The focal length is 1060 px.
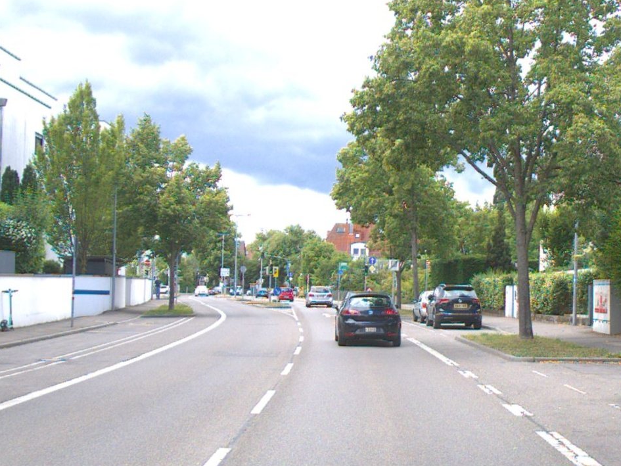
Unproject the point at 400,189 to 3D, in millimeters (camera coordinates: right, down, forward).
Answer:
(4274, -1980, 50427)

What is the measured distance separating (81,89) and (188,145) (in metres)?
5.91

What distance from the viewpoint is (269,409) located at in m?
13.7

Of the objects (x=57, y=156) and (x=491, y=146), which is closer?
(x=491, y=146)

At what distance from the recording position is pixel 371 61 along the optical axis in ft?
85.1

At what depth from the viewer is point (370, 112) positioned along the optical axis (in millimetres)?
25959

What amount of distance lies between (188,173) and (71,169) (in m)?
6.08

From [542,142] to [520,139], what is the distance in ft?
2.15

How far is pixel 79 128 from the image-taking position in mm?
52830

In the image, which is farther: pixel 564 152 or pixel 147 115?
pixel 147 115

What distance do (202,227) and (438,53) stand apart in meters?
28.3

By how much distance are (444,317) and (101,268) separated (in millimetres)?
21143

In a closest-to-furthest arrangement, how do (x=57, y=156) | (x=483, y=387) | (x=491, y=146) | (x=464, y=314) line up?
(x=483, y=387) → (x=491, y=146) → (x=464, y=314) → (x=57, y=156)

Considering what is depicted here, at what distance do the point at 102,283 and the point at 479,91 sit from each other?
29927 mm

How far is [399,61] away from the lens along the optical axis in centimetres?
2550

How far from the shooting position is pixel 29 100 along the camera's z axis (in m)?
57.1

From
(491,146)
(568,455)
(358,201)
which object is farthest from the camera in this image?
(358,201)

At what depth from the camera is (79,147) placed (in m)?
51.9

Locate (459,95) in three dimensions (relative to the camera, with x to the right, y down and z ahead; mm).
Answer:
(3805, -3357, 27138)

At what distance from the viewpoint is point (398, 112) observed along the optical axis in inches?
1019

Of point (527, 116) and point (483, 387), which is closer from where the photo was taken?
point (483, 387)

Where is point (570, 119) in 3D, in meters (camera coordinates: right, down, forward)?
(6.39, -2.68, 25.83)

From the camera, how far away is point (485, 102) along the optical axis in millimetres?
26256
